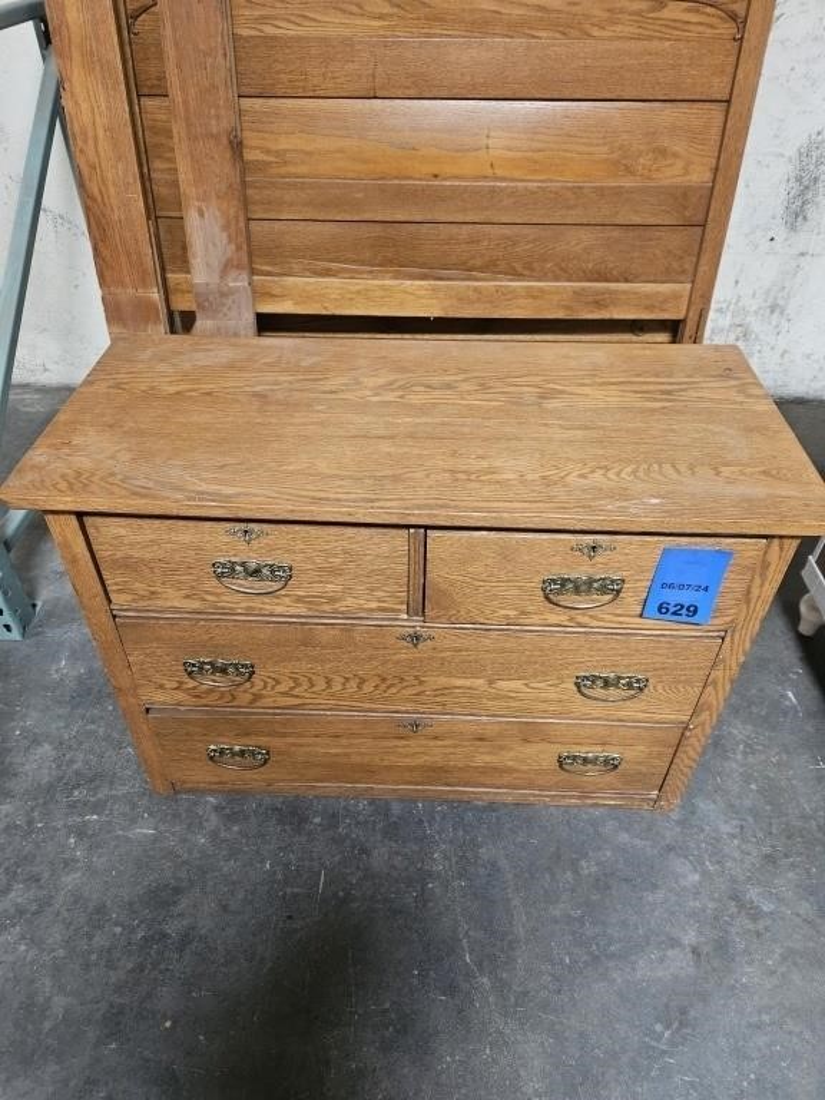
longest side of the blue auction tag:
0.5 feet
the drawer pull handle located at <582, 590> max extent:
0.4 feet
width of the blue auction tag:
0.3 feet
